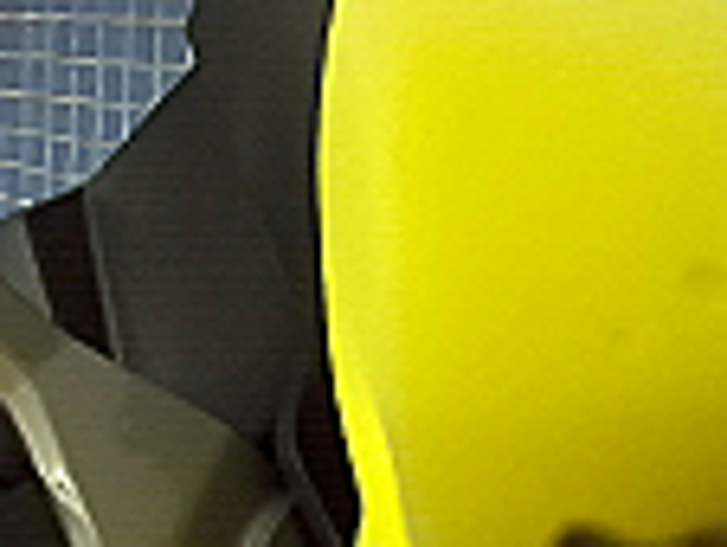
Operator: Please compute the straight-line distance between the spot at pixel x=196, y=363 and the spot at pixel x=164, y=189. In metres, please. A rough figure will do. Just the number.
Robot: 0.12
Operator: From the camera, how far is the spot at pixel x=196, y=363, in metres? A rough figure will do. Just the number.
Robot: 0.34
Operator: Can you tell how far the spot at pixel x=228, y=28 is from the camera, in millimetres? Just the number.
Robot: 291
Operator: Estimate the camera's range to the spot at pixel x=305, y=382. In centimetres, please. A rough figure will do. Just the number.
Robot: 23
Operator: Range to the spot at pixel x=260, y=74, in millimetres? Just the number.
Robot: 280
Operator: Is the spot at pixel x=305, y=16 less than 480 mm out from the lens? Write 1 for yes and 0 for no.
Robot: 1
